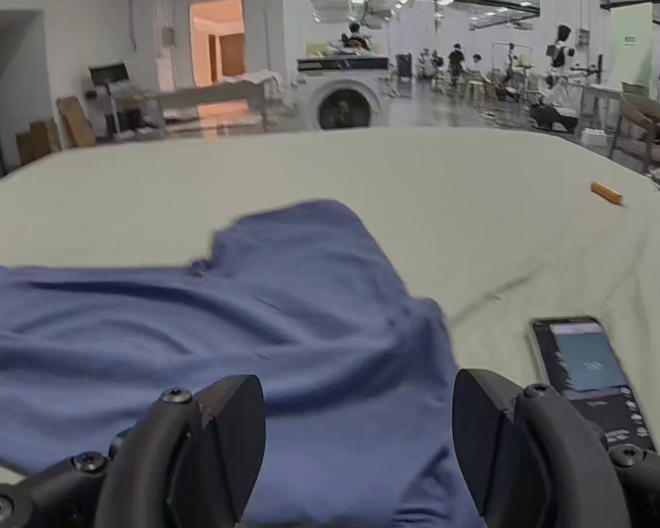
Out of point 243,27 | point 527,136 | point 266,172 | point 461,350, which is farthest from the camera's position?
point 243,27

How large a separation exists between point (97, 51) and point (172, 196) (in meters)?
6.639

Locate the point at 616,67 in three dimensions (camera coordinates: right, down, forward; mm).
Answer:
(4336, -2893, 3537)

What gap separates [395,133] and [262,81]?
127.9 centimetres

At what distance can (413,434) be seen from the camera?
21.3 centimetres

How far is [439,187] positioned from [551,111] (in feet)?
15.442

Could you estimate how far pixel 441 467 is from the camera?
19.0 centimetres

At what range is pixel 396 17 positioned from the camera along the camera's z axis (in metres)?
6.485

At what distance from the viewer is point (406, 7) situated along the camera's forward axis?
6358 mm

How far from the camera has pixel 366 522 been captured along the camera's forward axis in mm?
167

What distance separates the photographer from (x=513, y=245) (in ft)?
1.315

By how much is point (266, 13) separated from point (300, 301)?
7338mm

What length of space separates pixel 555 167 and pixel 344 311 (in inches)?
26.72

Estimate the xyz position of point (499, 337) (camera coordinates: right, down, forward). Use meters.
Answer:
(0.144, 0.066, 0.277)

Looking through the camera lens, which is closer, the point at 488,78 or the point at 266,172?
the point at 266,172

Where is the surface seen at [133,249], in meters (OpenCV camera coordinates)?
(-0.282, -0.015, 0.457)

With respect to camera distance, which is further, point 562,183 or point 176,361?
point 562,183

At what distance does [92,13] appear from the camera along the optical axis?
423.6cm

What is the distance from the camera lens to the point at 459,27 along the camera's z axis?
644.0cm

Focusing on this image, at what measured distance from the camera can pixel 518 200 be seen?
52.1cm

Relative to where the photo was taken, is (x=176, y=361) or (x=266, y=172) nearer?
(x=176, y=361)

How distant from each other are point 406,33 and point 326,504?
27.877 feet

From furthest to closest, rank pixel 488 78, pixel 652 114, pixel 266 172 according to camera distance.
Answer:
1. pixel 488 78
2. pixel 652 114
3. pixel 266 172
